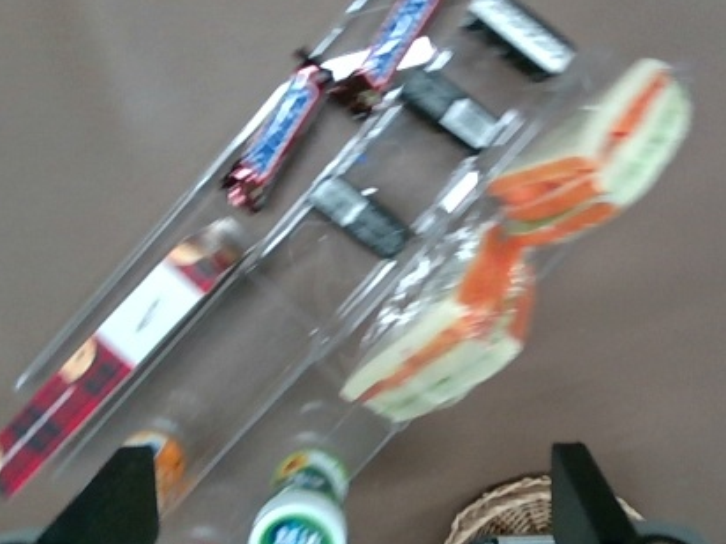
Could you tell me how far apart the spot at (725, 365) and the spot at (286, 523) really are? The segment joining the spot at (725, 365) and the spot at (286, 523) has a length of 43.8 cm.
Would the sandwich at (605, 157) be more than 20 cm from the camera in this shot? yep
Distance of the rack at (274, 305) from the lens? Relative to the camera, the rack at (274, 305) sits at a depth of 61.4 cm.
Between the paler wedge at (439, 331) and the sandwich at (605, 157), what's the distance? The 3D distance between the paler wedge at (439, 331) and the sandwich at (605, 157) comes to 13.0 cm.
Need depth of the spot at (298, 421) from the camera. Judging by eye, the spot at (298, 421) is 62.9 cm from the camera.
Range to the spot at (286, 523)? The scene depth at the spot at (286, 523) is 40.5 cm.
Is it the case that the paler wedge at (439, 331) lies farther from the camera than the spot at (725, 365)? nope
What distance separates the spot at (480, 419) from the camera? The spot at (480, 419) lies at roughly 63.2 cm from the camera.
